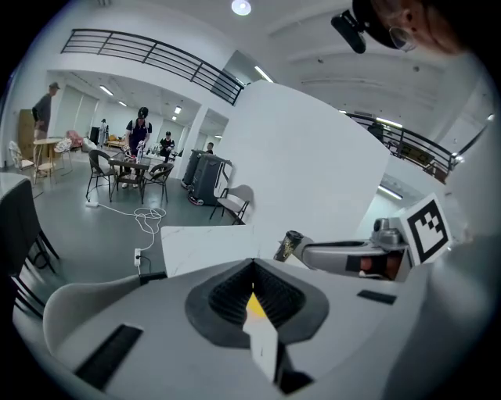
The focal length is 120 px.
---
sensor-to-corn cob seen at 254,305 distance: 0.33 metres
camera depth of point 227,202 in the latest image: 2.01 metres
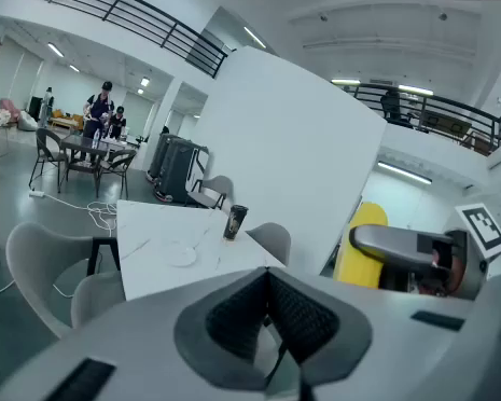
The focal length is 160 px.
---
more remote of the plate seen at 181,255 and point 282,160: point 282,160
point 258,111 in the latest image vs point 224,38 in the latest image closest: point 258,111 in the latest image
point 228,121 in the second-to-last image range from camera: 3.31 metres
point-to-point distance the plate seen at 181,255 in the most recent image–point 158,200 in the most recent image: 2.28 metres
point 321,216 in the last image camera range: 1.53 metres
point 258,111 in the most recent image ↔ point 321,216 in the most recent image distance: 1.83 metres
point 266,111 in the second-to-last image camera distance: 2.22 metres
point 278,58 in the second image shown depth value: 2.15 metres
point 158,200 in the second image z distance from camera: 2.53 metres
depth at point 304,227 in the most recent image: 1.65 metres
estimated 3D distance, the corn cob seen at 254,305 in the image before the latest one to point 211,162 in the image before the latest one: 2.26 metres
